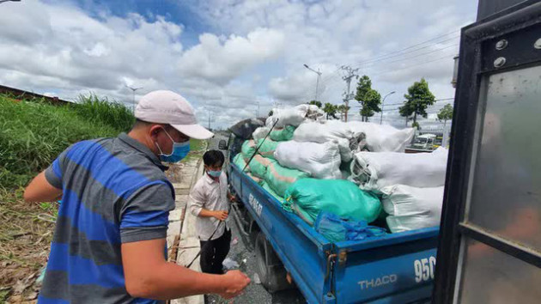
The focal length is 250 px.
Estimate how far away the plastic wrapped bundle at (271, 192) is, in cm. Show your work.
Edges: (261, 182), (283, 202)
Real size: about 34.0 cm
Size in the image = sqrt((283 - 261)^2 + (202 - 182)^2) = 30 px
Distance from the camera = focal length * real size / size in the image = 250 * 34.0 / 30 = 283.3 cm
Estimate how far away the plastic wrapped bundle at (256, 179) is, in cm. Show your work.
Edges: (246, 172), (263, 182)
Real size: about 26.3 cm
Size in the image = sqrt((263 - 246)^2 + (182 - 172)^2) = 20 px
Distance from the camera = focal length * real size / size in the image = 250 * 26.3 / 20 = 328.8 cm
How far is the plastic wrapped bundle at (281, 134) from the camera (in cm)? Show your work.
Edges: (269, 136), (295, 128)
Real size: about 39.6 cm
Size in the image = sqrt((295 - 269)^2 + (136 - 128)^2) = 27 px
Distance from the camera = focal length * real size / size in the image = 250 * 39.6 / 27 = 366.7 cm
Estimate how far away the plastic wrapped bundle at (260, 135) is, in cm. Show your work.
Edges: (253, 139), (269, 128)
Real size: about 33.7 cm
Size in the image = sqrt((269 - 253)^2 + (139 - 128)^2) = 19 px
Distance from the camera = focal length * real size / size in the image = 250 * 33.7 / 19 = 443.4 cm
